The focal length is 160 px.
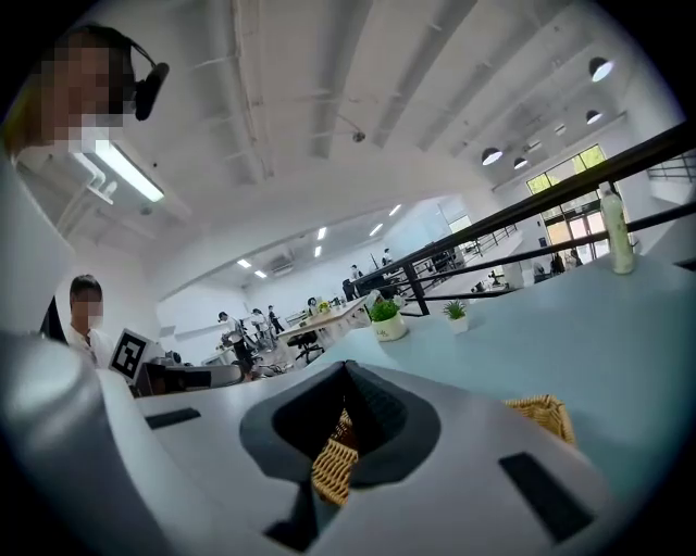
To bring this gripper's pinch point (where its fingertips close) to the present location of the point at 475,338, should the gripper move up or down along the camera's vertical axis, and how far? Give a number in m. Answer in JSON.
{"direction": "down", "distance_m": 0.084}

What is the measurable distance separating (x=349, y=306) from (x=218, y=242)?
2.432 m

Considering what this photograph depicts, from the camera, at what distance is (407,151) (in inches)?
140.50

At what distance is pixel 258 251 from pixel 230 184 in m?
1.441

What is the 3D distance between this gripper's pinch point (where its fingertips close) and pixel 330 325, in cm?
173.8

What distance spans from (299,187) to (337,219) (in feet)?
3.180

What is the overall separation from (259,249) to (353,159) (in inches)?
109.49

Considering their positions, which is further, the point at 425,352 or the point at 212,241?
the point at 212,241

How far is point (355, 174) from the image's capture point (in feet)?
10.135

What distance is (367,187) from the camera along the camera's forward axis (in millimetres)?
3120

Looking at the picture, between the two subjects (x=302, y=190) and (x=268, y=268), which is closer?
(x=302, y=190)

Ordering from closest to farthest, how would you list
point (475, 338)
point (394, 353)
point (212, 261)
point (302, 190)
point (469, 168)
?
point (475, 338), point (394, 353), point (212, 261), point (302, 190), point (469, 168)

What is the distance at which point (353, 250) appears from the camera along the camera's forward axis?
5.951 metres

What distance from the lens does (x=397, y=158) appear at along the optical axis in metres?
3.452

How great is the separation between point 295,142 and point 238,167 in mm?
1085

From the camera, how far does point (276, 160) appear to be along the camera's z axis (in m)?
2.461

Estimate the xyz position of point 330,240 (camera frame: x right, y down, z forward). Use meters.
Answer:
(-0.594, -1.487, 5.743)

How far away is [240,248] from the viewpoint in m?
2.415

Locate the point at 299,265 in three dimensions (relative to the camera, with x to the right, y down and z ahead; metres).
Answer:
(-1.610, -0.567, 5.479)

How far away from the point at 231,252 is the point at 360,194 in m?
2.617

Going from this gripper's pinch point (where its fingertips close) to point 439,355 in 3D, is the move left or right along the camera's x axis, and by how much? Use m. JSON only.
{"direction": "right", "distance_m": 0.233}

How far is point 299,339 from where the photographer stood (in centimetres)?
281.9

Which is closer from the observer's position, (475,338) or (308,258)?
(475,338)

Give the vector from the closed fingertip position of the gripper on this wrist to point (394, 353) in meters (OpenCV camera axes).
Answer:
(0.152, 0.165, 0.360)

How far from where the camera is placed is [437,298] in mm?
1254

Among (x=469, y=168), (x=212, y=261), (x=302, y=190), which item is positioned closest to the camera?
(x=212, y=261)

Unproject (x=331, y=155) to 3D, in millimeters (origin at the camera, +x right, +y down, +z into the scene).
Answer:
(-320, -2615, 2898)
